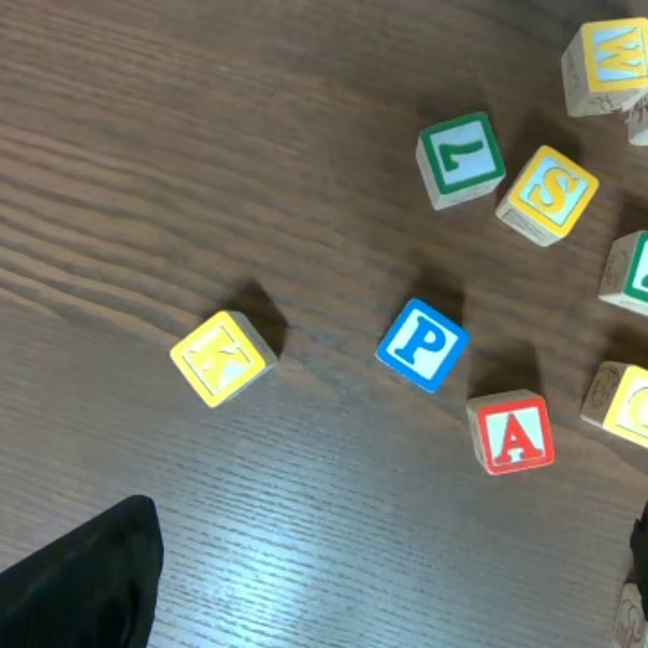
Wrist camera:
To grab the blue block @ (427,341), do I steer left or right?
right
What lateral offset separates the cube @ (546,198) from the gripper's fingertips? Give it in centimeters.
right by 6.5 cm
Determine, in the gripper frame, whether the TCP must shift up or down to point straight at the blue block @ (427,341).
down
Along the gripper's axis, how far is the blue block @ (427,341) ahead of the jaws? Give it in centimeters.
14.7 cm
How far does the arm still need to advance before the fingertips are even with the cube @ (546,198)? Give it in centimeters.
17.6 cm
